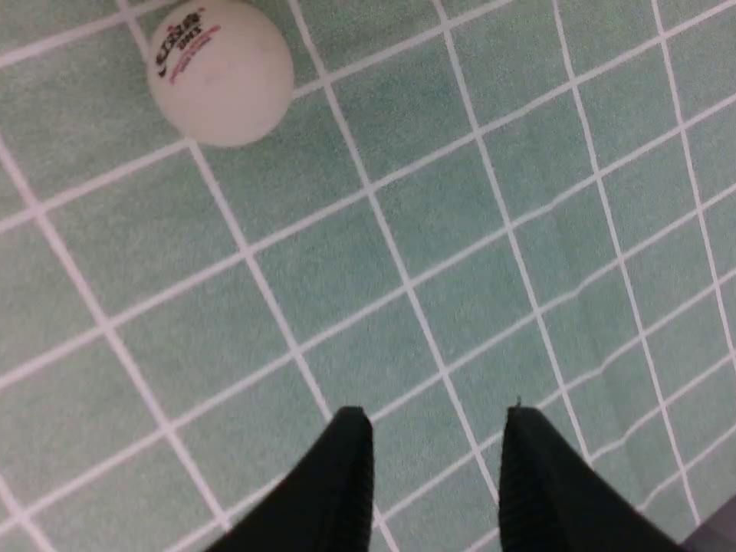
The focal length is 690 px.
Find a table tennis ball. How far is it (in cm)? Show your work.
Location: (219, 64)
Edges: (147, 73), (293, 73)
Span in the image = 293 − 147 = 146 px
Actual span ≈ 4.2 cm
Distance from the camera = focal length × actual span ÷ span in the image = 690 × 4.2 ÷ 146 = 19.8 cm
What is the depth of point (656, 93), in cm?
30.2
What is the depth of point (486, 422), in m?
0.298
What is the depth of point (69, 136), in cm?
21.1
